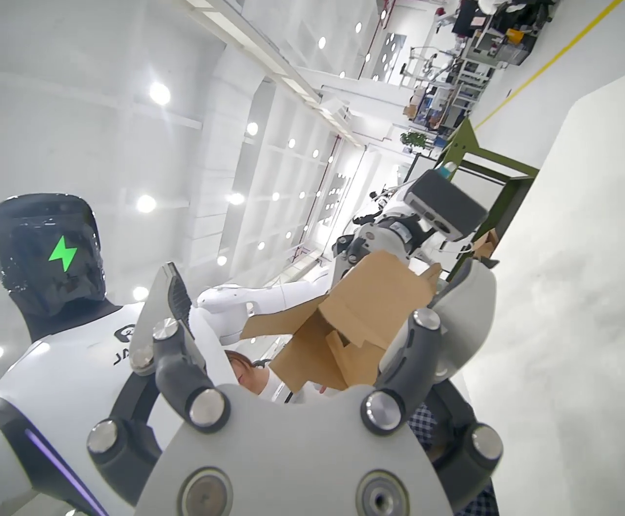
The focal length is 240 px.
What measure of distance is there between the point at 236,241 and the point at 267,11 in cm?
423.7

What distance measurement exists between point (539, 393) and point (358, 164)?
6870mm

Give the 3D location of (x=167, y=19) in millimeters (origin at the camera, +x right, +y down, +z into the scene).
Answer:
(-1866, -3107, 2913)

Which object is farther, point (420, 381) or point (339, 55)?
point (339, 55)

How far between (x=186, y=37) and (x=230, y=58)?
66.4 centimetres

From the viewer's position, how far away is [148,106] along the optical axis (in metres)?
3.218

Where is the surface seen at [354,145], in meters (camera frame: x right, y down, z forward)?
(1.409, -2.938, 6.634)

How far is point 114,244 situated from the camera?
3.616 metres

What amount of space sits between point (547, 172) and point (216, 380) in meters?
0.726

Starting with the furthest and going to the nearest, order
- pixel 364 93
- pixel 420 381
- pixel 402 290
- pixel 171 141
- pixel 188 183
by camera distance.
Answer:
pixel 364 93
pixel 188 183
pixel 171 141
pixel 402 290
pixel 420 381

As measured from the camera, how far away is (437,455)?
65 mm

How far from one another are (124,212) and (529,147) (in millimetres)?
4968

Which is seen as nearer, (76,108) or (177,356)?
(177,356)

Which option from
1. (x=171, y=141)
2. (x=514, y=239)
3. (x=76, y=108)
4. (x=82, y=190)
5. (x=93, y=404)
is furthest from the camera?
(x=171, y=141)

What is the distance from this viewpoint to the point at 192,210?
4.285 m

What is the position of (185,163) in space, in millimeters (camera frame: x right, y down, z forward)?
(-2073, -1465, 4006)

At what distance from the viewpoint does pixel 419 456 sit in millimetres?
49

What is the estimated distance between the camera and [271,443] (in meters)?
0.051

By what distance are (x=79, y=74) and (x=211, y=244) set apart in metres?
3.099

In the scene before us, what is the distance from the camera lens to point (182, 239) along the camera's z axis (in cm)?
453.9

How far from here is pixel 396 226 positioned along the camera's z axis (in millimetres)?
296

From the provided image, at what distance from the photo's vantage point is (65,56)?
90.55 inches

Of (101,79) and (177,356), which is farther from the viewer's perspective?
(101,79)
